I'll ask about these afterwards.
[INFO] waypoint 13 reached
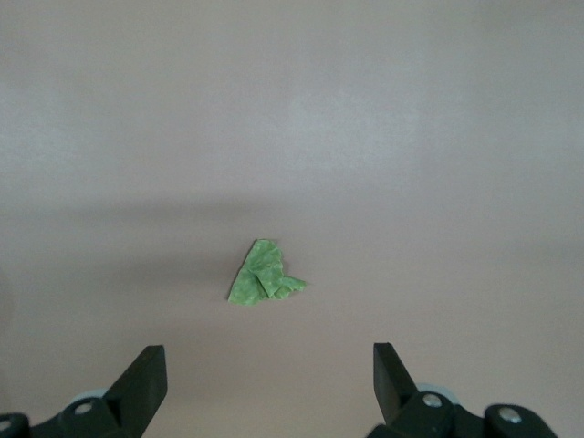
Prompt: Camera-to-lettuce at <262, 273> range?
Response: 56.0 centimeters.

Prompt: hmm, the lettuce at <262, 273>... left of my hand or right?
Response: Left.

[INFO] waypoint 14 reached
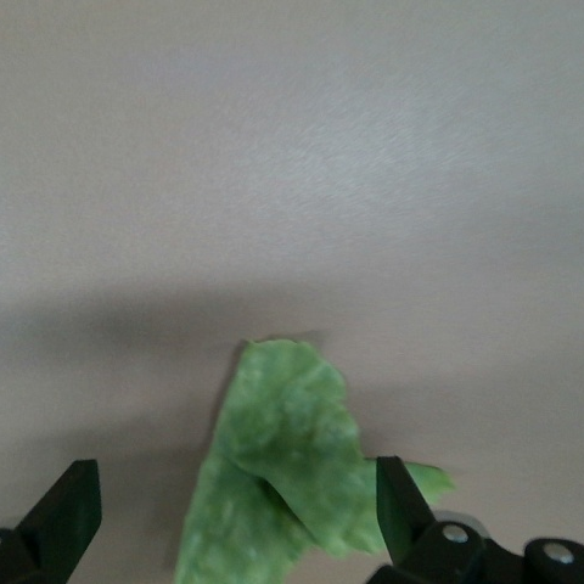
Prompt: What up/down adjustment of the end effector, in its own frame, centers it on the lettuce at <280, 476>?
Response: Down: 2.0 centimeters.

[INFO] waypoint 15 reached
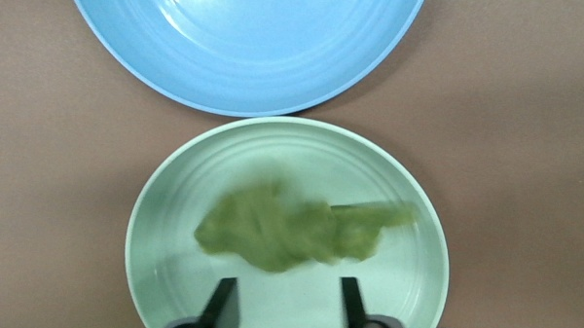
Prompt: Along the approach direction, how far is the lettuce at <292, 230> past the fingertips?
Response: 6.7 centimeters.

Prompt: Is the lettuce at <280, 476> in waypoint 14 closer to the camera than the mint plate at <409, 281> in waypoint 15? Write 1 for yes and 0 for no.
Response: 1

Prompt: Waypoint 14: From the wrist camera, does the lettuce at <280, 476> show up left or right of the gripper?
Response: Right.

